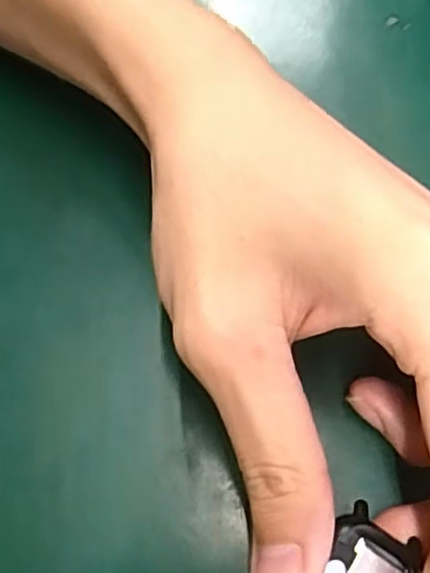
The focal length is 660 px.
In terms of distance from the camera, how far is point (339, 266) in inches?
5.72

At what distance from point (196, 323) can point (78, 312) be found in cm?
7.0

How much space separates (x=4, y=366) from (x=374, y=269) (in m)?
0.121

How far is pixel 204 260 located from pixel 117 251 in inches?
2.56

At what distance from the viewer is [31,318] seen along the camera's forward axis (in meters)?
0.213

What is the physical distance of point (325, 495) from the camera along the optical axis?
0.147 m

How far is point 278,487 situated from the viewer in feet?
0.486

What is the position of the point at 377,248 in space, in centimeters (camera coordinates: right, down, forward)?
(3.6, -0.8, 14.0)

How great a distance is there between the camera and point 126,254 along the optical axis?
0.214 m

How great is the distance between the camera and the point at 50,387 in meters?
0.203

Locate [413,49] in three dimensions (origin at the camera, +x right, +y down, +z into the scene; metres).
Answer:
(0.079, -0.094, 0.253)

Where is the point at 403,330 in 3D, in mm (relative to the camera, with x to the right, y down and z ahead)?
(41, 10, 138)

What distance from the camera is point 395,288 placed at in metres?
0.137

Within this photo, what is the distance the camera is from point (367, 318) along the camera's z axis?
0.471 feet

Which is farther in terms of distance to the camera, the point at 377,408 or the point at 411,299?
the point at 377,408

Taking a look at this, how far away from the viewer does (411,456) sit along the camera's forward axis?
18.0cm

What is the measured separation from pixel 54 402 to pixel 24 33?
112 mm
